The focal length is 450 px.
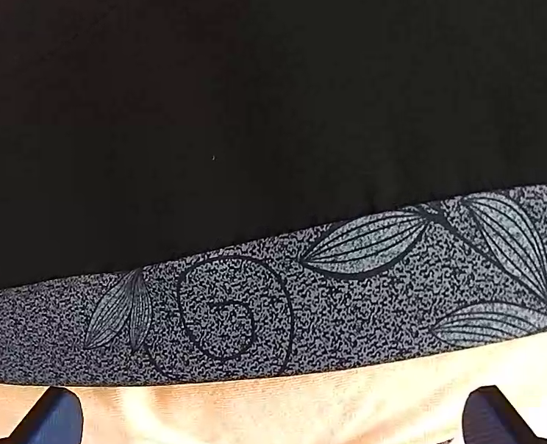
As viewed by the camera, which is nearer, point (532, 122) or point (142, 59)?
point (532, 122)

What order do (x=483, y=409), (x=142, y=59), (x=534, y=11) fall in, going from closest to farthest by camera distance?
(x=483, y=409) < (x=534, y=11) < (x=142, y=59)

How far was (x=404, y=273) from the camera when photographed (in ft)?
0.619

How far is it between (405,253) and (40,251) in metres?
0.206

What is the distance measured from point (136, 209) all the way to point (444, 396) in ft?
0.612

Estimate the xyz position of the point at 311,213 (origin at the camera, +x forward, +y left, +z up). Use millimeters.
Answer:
(203, -17, 4)

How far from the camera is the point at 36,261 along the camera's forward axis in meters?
0.245

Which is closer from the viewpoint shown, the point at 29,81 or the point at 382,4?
the point at 382,4

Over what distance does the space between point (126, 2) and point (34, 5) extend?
8.5 centimetres

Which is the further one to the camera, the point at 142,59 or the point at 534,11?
the point at 142,59

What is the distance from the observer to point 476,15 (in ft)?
0.584

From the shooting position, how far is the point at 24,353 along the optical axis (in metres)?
0.230

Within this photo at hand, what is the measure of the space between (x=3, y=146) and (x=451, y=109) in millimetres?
266

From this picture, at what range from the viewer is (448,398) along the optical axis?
0.643 ft

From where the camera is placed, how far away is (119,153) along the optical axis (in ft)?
0.793

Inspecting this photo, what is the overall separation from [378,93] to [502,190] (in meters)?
0.069

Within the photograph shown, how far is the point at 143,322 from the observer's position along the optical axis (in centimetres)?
21.7

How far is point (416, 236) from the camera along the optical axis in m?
0.187

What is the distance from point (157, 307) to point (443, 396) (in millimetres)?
148

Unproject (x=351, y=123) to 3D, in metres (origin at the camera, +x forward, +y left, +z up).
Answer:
(0.197, -0.035, 0.044)

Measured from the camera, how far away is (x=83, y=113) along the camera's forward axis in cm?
24.8

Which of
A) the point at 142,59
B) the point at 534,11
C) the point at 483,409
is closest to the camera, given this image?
the point at 483,409

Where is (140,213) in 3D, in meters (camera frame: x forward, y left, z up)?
(0.236, 0.071, 0.005)
